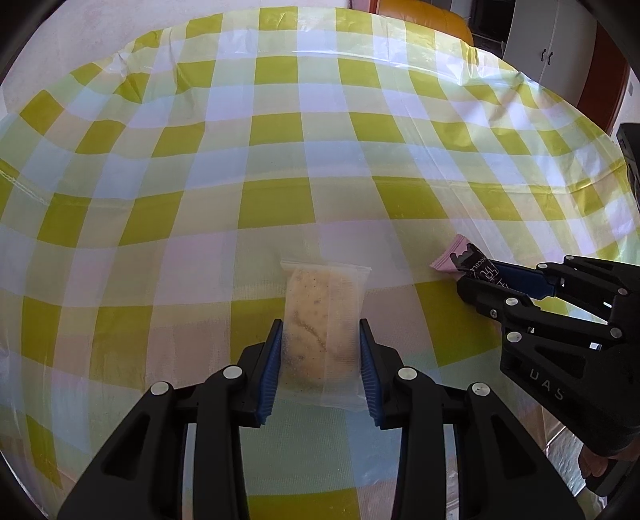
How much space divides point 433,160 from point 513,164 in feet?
0.466

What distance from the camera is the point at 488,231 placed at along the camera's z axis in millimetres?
185

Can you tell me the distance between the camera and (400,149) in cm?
23.5

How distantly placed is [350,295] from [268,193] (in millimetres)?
116

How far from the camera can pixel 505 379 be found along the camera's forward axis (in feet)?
0.376

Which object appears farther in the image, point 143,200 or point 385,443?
point 143,200

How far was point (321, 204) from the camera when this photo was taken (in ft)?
0.612

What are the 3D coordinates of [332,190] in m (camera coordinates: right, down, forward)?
(0.009, -0.062, 0.196)

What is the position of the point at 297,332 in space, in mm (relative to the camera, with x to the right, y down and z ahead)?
(-11, 31, 112)

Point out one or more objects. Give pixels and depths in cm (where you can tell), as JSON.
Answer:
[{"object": "tabletop", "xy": [280, 160], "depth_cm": 21.4}, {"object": "clear packet", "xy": [322, 331]}]

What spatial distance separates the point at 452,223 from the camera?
186 millimetres

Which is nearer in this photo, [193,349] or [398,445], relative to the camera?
[398,445]

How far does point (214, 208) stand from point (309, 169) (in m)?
0.090

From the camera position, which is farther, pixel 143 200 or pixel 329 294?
pixel 143 200

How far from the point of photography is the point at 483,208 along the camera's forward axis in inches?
7.97

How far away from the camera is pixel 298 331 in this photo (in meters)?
0.112

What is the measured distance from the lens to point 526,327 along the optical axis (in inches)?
3.18

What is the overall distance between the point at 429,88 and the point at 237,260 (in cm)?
37.0
